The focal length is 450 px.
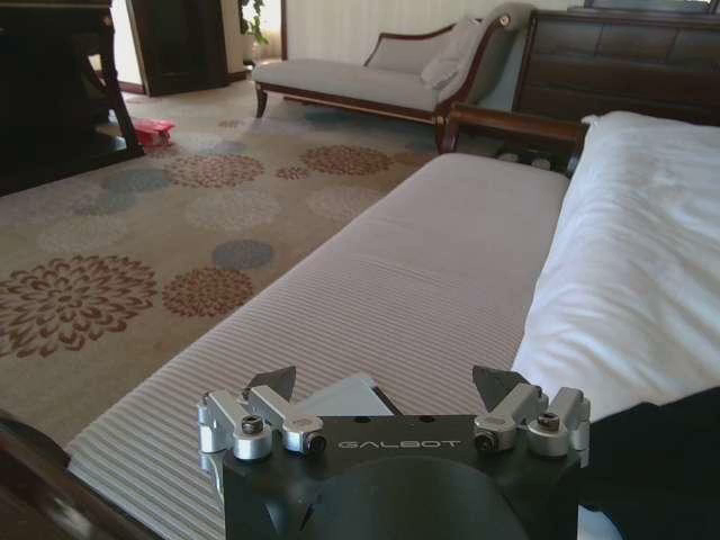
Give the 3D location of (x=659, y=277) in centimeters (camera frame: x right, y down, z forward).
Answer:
(38.8, 0.1, 57.1)

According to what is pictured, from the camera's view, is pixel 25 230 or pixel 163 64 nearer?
pixel 25 230

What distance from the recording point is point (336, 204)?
2.211 meters

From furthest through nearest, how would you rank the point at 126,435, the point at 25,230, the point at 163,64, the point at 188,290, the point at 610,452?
the point at 163,64, the point at 25,230, the point at 188,290, the point at 126,435, the point at 610,452

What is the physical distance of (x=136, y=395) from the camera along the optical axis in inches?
23.18

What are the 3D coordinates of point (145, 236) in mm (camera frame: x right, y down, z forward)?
(-897, -164, 1834)

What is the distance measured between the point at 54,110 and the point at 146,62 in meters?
1.607

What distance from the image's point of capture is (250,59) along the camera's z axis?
4898 millimetres

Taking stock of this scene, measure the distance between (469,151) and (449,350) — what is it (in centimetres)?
269.3

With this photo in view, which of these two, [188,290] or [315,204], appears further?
[315,204]

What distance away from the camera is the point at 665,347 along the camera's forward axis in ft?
1.498

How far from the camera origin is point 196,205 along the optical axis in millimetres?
2111

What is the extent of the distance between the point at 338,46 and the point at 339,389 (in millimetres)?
3741

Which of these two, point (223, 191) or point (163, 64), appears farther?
point (163, 64)

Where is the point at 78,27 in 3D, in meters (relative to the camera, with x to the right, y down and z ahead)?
(-1.383, -1.216, 2.147)

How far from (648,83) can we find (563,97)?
437mm

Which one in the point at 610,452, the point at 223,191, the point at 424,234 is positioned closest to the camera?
the point at 610,452

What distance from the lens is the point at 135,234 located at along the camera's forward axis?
6.062 feet

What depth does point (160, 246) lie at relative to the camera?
1.772 m

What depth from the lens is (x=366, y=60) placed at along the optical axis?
11.949 ft

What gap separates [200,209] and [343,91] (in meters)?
1.534

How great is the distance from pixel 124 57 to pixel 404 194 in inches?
151.58

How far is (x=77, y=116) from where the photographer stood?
8.556 ft
